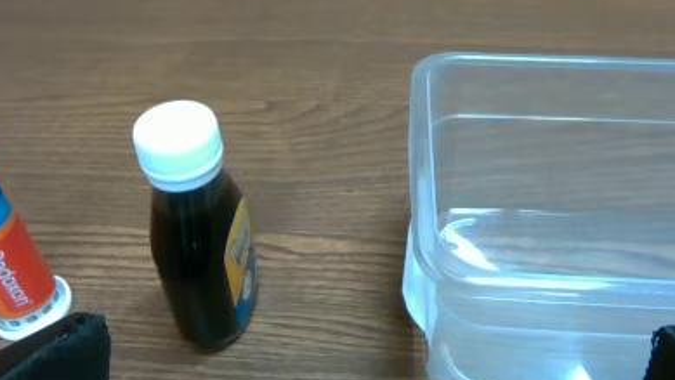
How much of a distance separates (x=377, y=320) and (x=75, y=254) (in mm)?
162

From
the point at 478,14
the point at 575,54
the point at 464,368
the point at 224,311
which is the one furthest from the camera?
the point at 478,14

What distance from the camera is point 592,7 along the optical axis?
497mm

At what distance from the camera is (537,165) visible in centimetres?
28.7

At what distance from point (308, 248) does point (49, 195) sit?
0.159 metres

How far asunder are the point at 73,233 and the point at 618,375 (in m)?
0.276

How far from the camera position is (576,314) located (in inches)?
7.16

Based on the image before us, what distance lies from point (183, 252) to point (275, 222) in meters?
0.101

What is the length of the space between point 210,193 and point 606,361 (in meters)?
0.159

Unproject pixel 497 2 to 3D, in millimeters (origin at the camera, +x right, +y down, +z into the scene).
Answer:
(150, -176, 508)

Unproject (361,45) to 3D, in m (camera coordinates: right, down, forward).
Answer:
(0.020, -0.118, 0.455)

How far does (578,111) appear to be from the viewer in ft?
0.852

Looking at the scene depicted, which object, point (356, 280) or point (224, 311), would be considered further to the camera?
point (356, 280)

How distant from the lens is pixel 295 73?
16.81 inches

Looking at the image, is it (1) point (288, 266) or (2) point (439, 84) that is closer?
(2) point (439, 84)

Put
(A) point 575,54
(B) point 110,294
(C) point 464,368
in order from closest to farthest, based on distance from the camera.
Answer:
1. (C) point 464,368
2. (B) point 110,294
3. (A) point 575,54

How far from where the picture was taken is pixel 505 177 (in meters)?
0.296

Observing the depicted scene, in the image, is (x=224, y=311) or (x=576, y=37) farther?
(x=576, y=37)

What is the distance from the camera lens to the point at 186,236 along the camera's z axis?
8.59 inches

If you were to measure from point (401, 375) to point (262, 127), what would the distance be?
194 mm

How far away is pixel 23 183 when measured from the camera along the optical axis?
13.73 inches

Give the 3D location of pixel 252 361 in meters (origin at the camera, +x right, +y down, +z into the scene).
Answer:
(-0.037, 0.076, 0.261)

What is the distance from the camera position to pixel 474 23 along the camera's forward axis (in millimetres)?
479
